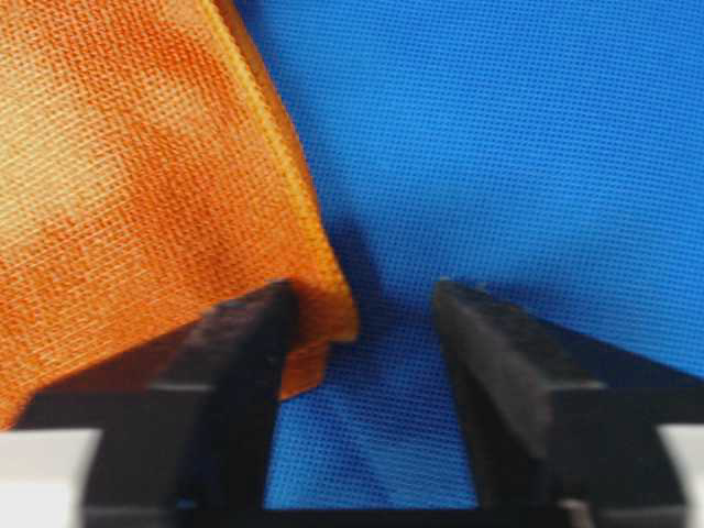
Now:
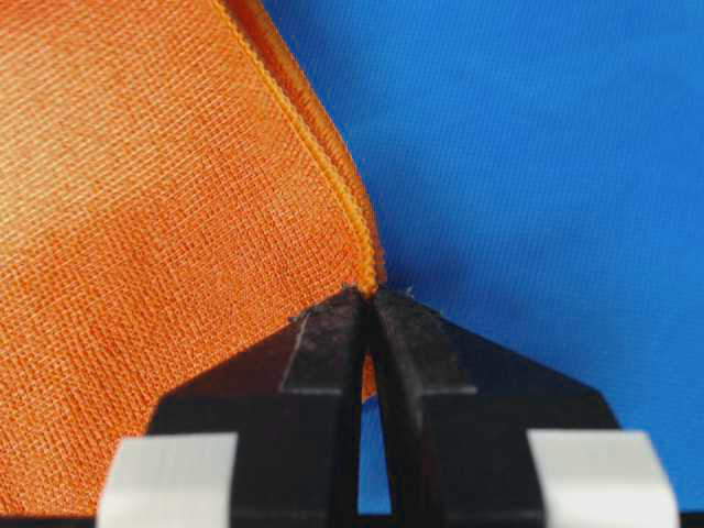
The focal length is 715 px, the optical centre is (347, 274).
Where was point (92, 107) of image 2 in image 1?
out of view
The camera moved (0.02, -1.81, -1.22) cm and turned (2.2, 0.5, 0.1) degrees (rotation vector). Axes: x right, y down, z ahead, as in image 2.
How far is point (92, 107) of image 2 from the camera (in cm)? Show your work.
Match in image 1: out of view, so can't triangulate
Depth ≈ 17.7 cm
